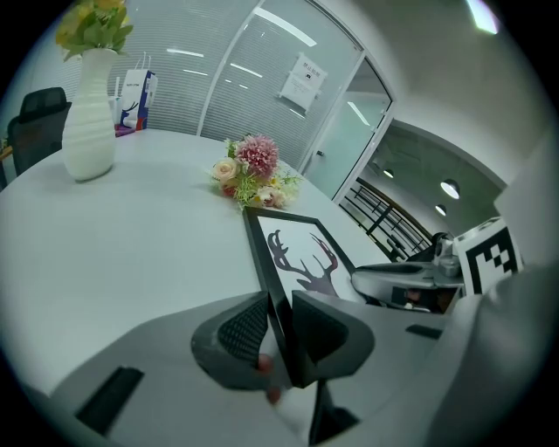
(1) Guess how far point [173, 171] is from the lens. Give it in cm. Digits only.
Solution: 20
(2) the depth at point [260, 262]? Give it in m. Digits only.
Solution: 0.13
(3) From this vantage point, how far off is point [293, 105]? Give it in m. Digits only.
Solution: 0.99
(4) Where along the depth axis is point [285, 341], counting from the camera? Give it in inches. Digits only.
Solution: 3
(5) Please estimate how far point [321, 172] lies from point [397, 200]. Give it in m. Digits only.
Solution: 4.71
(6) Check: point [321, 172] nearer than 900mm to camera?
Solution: No.
